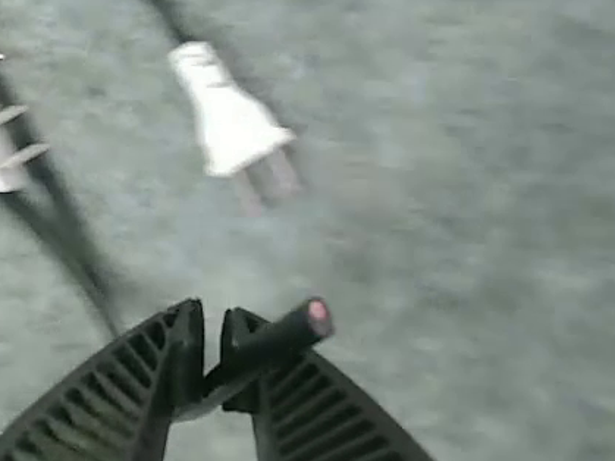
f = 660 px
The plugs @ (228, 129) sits 0.193 m from the camera.
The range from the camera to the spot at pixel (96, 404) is 0.098 m.
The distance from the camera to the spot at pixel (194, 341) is 0.118 m.
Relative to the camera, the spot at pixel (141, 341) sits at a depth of 0.115 m.
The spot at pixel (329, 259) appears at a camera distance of 0.201 m.
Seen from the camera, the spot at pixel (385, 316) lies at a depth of 0.200 m.
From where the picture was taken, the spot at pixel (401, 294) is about 0.201 m away.
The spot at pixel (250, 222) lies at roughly 0.201 m from the camera.
